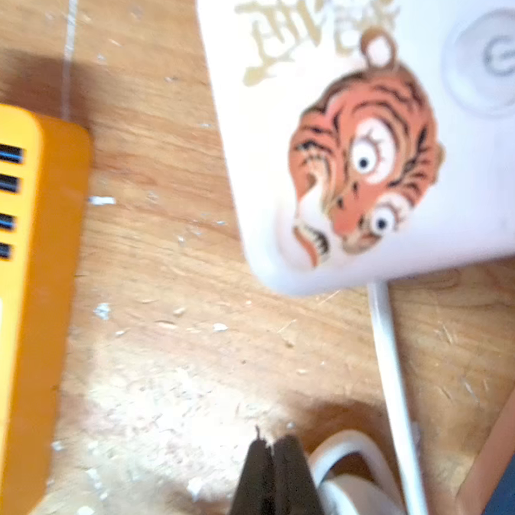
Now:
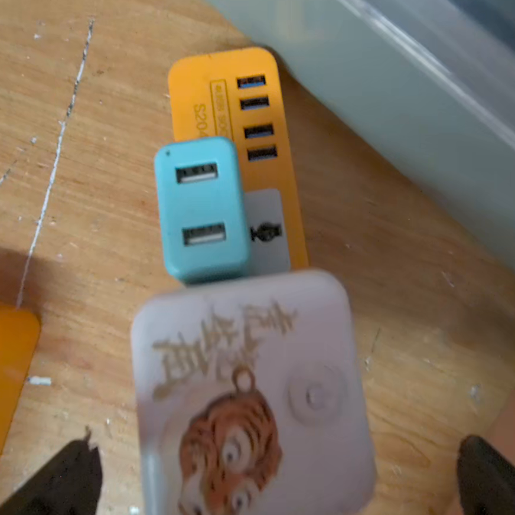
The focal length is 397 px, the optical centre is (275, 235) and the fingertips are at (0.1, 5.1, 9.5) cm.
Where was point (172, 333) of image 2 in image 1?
out of view
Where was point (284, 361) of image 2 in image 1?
[443, 13]
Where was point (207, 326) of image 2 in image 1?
out of view
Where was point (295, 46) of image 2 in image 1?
out of view
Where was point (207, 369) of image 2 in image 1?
[320, 37]
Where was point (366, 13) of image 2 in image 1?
out of view
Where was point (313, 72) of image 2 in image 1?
out of view
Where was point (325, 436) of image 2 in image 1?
[513, 122]
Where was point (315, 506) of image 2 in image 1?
[495, 227]
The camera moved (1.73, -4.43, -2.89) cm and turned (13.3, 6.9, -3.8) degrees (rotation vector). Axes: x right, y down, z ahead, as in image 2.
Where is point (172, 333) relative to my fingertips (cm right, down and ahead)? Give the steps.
Same point in image 1: out of view, so can't triangulate
Depth ≈ 9.9 cm
Right of the camera = (x - centre x) * depth / focal length = (172 - 275) * 9.9 / 397 = -2.6 cm
Down from the camera = (y - centre y) * depth / focal length = (333 - 235) * 9.9 / 397 = 2.4 cm
From the fingertips = (right, down, depth) - fingertips = (-2.6, 2.4, 9.9) - (0.1, 5.1, 9.5) = (-2.7, -2.7, 0.4) cm
If I closed now, would that point be between the fingertips? no
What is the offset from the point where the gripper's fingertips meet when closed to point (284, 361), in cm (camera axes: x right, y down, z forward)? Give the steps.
Same point in image 1: (443, 13)
Lens distortion: small
Corrected for the turn = (443, 13) rotated by (-13.3, -6.9, 3.8) degrees = (387, 136)
Shift in y = 136 - 361 = -225 px
Pixels from centre = 136 - 235 = -99 px
Depth = (focal length * move down - pixels from centre * move ahead) / shift = (397 * (-4.43) - (-99) * (-2.89)) / (-225) = (-1758.71 - 286.11) / (-225) = -2044.82 / (-225) = 9.1 cm
Right of the camera ≈ 0.2 cm
Down from the camera ≈ 2.7 cm
From the fingertips = (right, down, depth) - fingertips = (0.2, 2.7, 9.1) - (0.1, 5.1, 9.5) = (0.1, -2.4, -0.4) cm
If I closed now, would that point be between the fingertips? no
